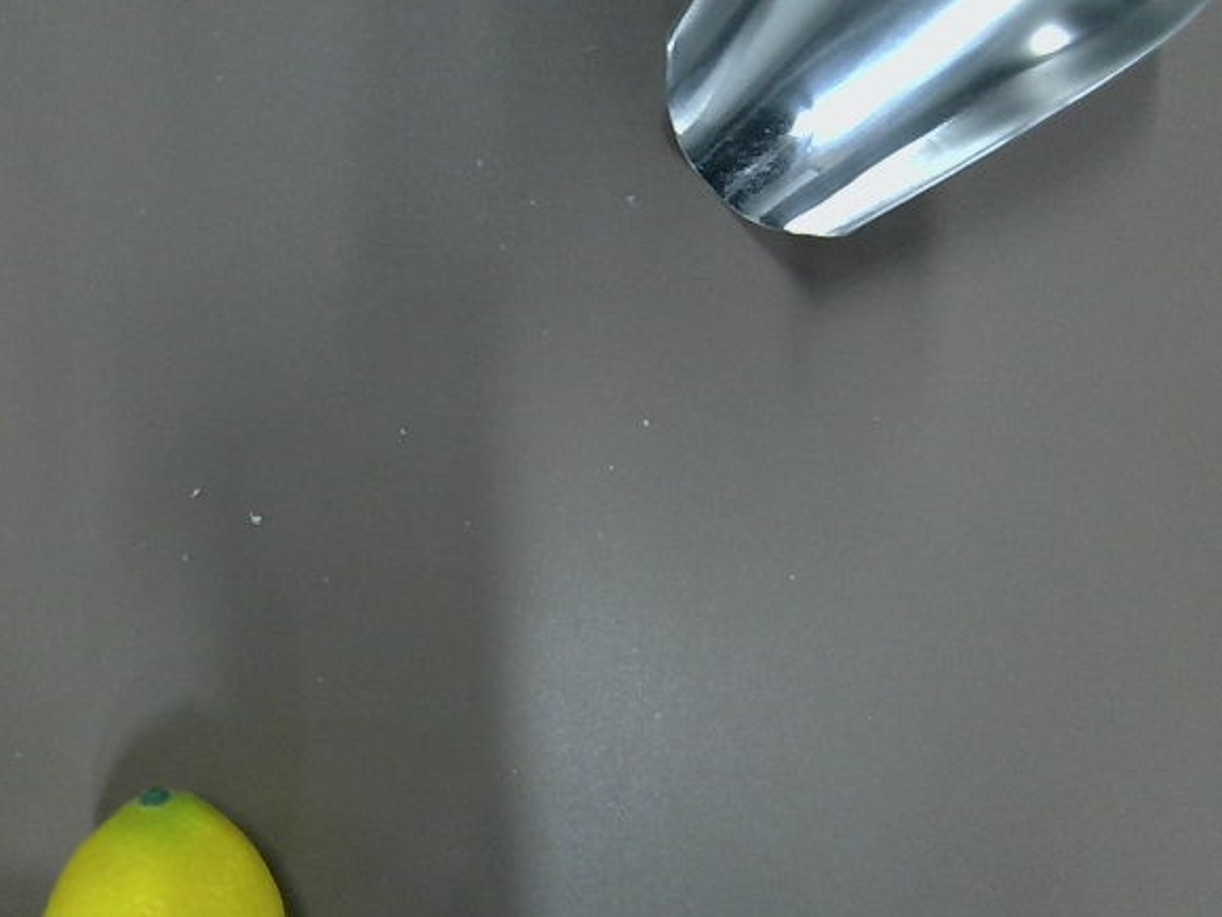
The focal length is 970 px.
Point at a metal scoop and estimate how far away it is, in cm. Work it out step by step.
Pixel: (928, 60)
Edges: (666, 73), (1119, 73)
Apparent span = 1119 - 666 = 453 px
Real span ≈ 11.1 cm
Depth = focal length · real span / apparent span = 970 · 11.1 / 453 = 23.8 cm
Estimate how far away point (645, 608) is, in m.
0.29
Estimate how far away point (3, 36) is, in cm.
28.3
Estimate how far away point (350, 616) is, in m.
0.30
